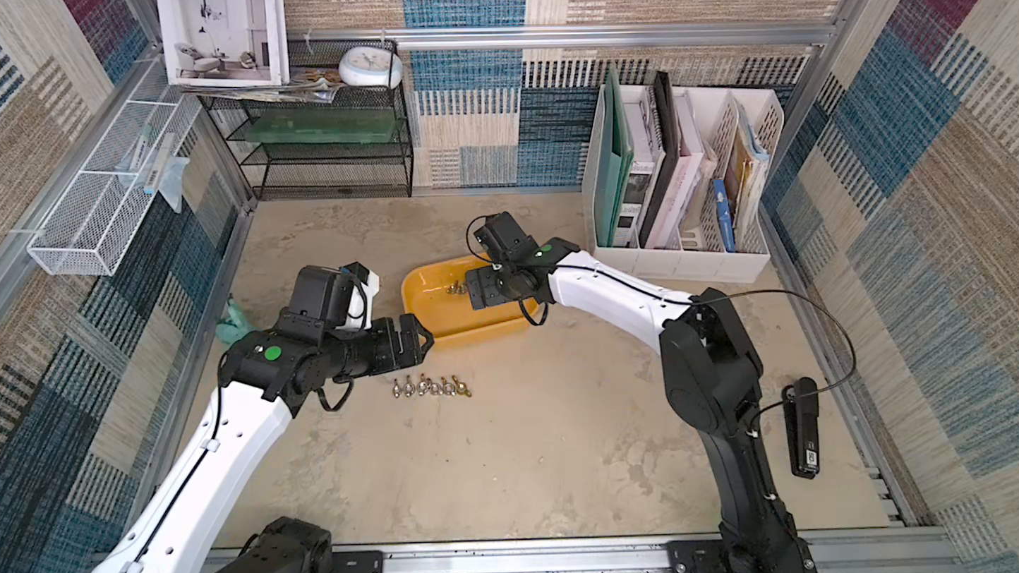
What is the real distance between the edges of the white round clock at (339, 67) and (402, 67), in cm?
10.4
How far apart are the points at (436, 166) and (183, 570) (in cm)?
92.1
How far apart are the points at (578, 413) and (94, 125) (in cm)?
86.8
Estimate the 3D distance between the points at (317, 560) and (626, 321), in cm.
47.7
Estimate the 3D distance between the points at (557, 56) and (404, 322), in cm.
61.3
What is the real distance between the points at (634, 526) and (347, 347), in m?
0.520
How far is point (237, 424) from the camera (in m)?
0.467
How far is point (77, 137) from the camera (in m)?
0.760
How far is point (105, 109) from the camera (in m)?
0.806
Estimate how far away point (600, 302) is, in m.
0.630
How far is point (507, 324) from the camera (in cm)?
95.6
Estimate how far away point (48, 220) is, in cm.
66.4
